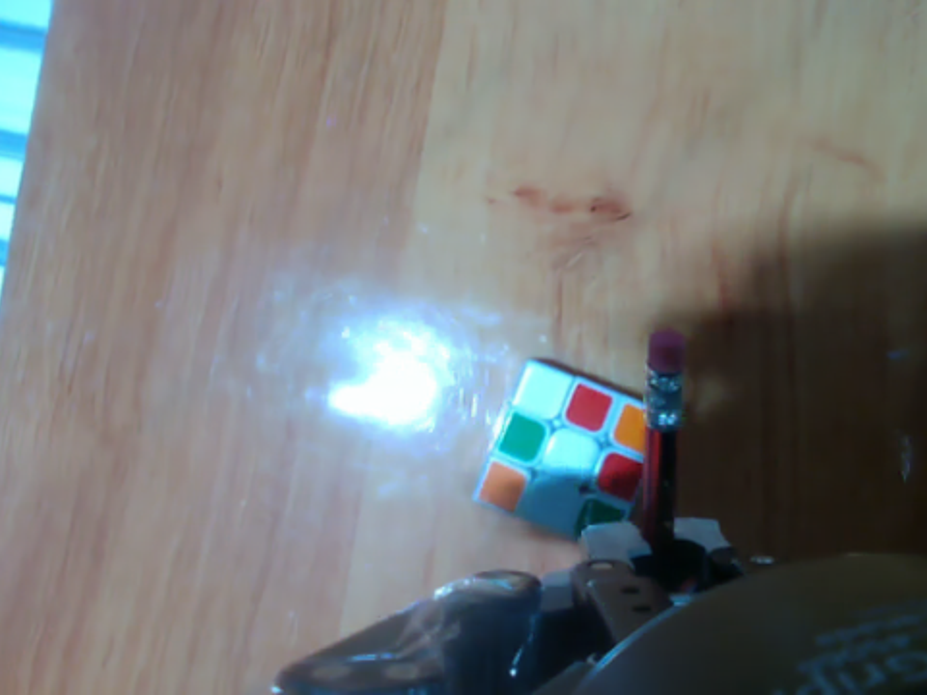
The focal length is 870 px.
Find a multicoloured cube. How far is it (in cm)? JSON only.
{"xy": [562, 472], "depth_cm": 31.3}
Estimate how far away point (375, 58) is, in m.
0.37
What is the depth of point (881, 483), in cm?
36.8
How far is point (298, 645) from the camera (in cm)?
36.7
